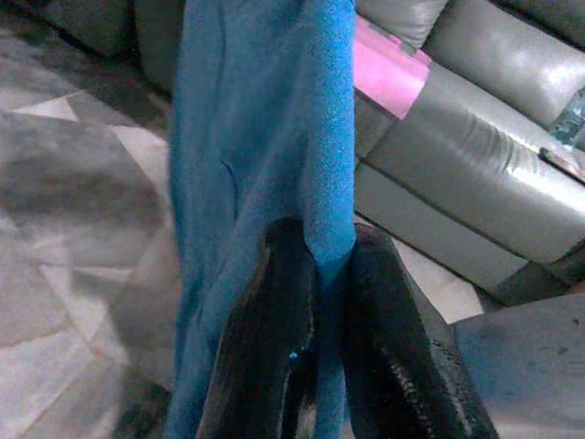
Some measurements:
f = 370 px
Q: How far away does the surface at x=21, y=146 sit from the point where this was shot?
[A] 536 mm
[B] 883 mm
A: [B]
Q: How far into the scene is the surface at x=112, y=356, counting from the camera?
[A] 687 mm
[B] 444 mm
A: [A]
Q: Is the surface at x=436, y=17 less than 1800 mm out from the lens?
[A] Yes
[B] No
A: [A]
Q: Which of the surface at x=289, y=55 or the surface at x=162, y=266 is the shorter distance from the camera?
[A] the surface at x=289, y=55
[B] the surface at x=162, y=266
A: [A]
Q: distance from camera to the surface at x=76, y=187?
[A] 875 mm
[B] 1468 mm
A: [A]
Q: Estimate how far from the lens the surface at x=258, y=21 is.
[A] 38 mm
[B] 71 mm
[C] 252 mm
[D] 134 mm
A: [D]
Q: How far is the surface at x=289, y=55 from the surface at x=436, y=17?
[A] 741 mm
[B] 1354 mm
A: [B]
